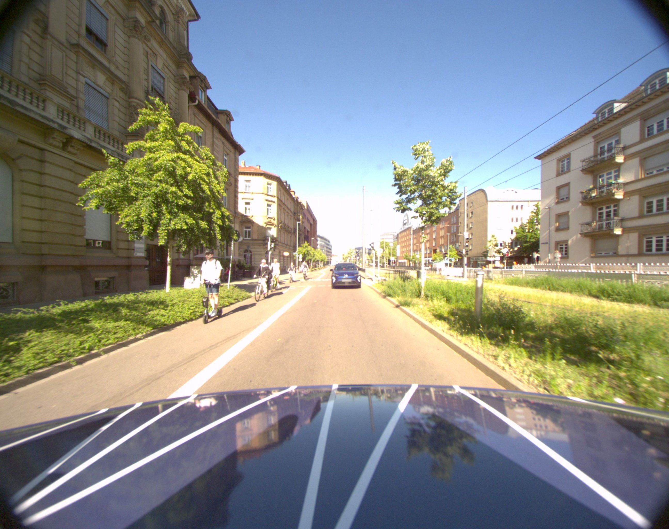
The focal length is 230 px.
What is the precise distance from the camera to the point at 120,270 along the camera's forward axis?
1156cm

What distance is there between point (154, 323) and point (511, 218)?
64988mm

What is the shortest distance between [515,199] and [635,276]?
5101cm

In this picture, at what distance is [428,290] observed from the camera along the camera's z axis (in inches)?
348

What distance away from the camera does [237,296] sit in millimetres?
10229

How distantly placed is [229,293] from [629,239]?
3188cm

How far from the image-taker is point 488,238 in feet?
174

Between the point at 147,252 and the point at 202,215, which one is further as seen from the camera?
the point at 147,252

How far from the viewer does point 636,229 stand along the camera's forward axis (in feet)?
64.9

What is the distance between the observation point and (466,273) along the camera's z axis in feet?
76.6

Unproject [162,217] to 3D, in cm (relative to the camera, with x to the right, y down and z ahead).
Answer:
(-569, -162, 772)

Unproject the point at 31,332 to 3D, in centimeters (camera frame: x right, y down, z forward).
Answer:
(-612, 130, 471)

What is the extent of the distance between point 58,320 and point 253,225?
33.1 m

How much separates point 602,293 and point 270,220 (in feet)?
121

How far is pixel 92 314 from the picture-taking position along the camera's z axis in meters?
6.26

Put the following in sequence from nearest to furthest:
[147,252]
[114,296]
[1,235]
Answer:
[1,235] < [114,296] < [147,252]

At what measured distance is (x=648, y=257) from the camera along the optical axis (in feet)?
62.4

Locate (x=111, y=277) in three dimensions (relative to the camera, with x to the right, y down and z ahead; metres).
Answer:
(-10.45, 0.48, 10.95)

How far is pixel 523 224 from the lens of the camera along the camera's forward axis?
52281 millimetres

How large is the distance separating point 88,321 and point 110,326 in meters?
0.42

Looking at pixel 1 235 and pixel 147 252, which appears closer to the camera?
pixel 1 235

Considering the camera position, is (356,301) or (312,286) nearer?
(356,301)

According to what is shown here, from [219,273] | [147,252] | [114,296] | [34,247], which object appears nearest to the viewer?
[219,273]
